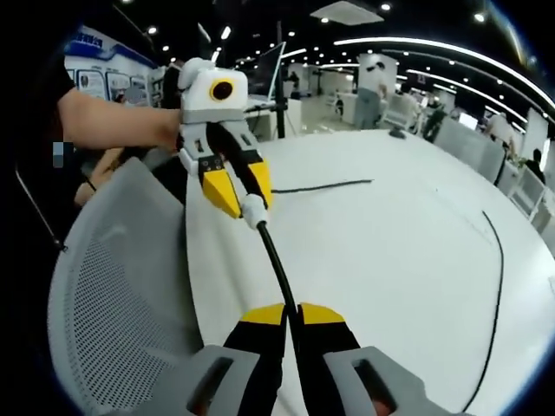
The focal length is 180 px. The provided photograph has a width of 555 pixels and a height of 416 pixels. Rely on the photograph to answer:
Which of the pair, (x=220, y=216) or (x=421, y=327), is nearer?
(x=421, y=327)

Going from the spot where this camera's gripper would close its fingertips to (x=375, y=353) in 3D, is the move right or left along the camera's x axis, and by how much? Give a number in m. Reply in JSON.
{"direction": "right", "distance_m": 0.029}

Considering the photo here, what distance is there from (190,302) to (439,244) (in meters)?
0.43

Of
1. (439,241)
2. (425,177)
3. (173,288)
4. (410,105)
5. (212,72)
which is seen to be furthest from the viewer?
(410,105)

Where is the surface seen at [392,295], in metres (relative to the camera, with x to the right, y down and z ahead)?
(0.142, 0.105, 0.195)

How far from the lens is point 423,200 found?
1.126 ft

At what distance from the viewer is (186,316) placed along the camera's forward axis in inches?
7.70

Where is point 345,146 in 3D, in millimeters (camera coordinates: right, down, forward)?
(214, -238, 586)

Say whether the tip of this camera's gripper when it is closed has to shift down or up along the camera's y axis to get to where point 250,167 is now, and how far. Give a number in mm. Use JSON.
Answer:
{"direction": "up", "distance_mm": 107}

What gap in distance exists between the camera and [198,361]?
44mm

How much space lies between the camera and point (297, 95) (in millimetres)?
4708

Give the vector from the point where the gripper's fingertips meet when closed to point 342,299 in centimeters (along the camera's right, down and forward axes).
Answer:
(6.7, 4.2, 7.6)

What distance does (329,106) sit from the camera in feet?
13.52

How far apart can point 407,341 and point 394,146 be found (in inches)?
27.90

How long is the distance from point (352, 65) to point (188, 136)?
648.0 cm

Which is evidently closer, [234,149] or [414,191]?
[234,149]

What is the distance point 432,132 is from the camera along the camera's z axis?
1.73 m

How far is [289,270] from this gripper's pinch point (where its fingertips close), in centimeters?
11.5

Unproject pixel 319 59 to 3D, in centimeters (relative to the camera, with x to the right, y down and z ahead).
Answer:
(114.1, -502.3, 425.9)

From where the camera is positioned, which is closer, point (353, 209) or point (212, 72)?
point (212, 72)

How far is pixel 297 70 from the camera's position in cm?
449.2

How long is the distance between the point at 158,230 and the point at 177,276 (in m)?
0.09

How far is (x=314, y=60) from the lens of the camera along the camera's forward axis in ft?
14.24

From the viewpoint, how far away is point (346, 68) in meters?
4.26

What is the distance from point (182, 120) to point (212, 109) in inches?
1.48

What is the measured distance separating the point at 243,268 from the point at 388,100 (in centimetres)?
335.1

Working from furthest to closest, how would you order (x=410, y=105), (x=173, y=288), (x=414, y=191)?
1. (x=410, y=105)
2. (x=414, y=191)
3. (x=173, y=288)
